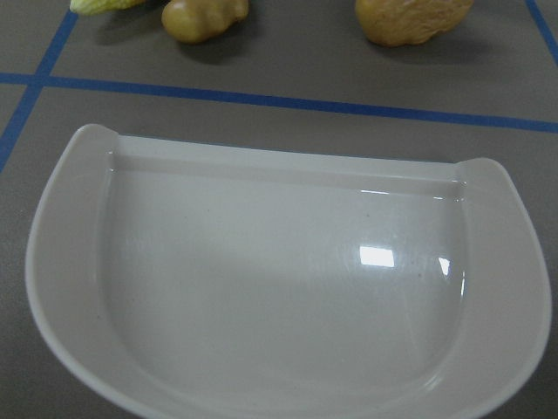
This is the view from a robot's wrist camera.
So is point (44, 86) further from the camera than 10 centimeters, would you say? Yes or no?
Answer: yes
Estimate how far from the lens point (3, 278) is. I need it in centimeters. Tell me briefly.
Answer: The camera is separated from point (3, 278) by 20.0 centimeters.
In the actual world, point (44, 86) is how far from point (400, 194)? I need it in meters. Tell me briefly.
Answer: The direct distance between point (44, 86) and point (400, 194) works out to 0.242 meters.
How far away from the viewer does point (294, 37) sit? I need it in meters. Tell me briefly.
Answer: Seen from the camera, point (294, 37) lies at a depth of 0.318 meters.
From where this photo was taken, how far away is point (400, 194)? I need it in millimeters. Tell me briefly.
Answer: From the lens, point (400, 194) is about 245 millimeters away.
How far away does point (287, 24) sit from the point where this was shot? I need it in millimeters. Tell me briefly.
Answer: Point (287, 24) lies at roughly 326 millimeters from the camera.
